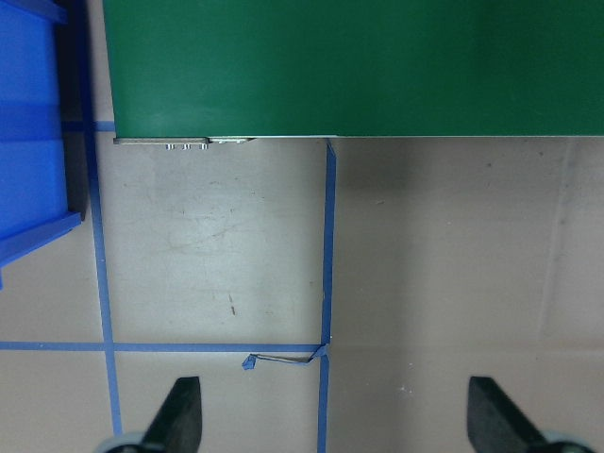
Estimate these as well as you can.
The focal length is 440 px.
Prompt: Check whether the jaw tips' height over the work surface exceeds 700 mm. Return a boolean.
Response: False.

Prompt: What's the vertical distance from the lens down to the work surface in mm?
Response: 444

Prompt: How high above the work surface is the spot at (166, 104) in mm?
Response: 73

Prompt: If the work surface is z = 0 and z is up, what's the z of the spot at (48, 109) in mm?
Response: 31

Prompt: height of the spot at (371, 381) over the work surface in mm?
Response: 0

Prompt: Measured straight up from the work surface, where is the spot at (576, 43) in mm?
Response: 72

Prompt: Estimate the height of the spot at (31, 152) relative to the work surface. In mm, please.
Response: 60

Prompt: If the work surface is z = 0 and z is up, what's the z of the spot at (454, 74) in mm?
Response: 73

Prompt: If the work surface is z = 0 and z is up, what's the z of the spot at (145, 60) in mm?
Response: 73

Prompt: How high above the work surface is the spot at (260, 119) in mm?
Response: 74

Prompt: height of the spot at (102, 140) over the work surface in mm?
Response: 0

